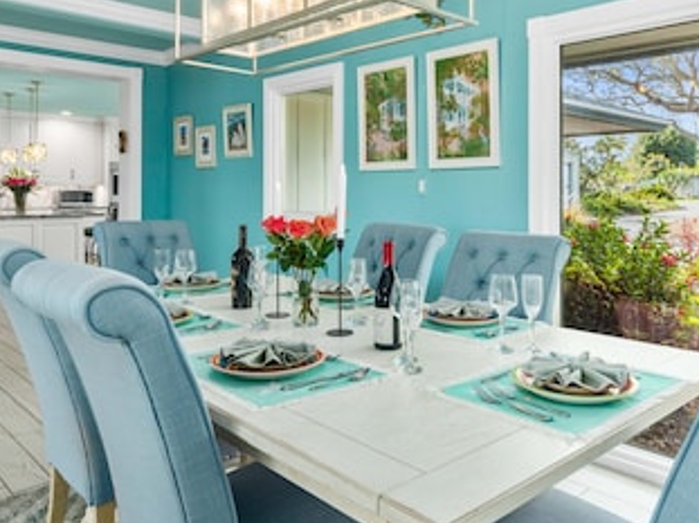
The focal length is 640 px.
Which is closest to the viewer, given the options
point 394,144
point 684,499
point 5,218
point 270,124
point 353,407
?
point 684,499

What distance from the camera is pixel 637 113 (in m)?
2.66

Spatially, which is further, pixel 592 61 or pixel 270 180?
pixel 270 180

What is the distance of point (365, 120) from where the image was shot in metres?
3.88

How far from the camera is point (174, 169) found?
588cm

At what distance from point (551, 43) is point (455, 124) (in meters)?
0.68

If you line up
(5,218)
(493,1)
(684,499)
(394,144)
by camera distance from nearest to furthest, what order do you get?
1. (684,499)
2. (493,1)
3. (394,144)
4. (5,218)

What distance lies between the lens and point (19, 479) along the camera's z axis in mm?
2880

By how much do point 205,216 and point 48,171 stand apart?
626 cm

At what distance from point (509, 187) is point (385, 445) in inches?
83.8

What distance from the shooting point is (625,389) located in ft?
4.70

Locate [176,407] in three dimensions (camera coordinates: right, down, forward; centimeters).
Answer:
(-29, 24, 116)

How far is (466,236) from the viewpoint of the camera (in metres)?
2.71

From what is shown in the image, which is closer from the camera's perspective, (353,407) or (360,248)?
(353,407)

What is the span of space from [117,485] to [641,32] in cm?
254

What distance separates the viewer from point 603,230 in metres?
2.84

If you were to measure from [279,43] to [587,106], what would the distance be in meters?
1.43

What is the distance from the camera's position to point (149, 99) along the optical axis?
571 cm

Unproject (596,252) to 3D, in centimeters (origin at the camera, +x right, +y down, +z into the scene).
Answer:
(116, -5, 288)

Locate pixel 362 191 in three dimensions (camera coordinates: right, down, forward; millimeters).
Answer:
(98, -450, 3966)

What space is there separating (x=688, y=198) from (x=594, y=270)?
56 cm

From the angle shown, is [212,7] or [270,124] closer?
[212,7]

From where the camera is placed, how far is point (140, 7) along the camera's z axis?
14.9 ft
